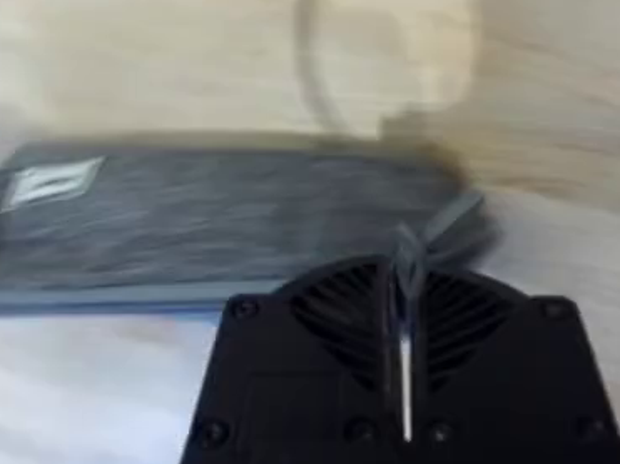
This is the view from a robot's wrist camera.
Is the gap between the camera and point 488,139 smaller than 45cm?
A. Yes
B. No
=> A.
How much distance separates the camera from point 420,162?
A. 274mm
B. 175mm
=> A.
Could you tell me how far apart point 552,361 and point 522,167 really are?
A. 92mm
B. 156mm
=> B.
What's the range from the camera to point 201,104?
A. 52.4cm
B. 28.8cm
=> B.
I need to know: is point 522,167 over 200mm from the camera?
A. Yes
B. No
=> A.
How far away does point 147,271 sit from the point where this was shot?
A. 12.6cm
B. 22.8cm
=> B.
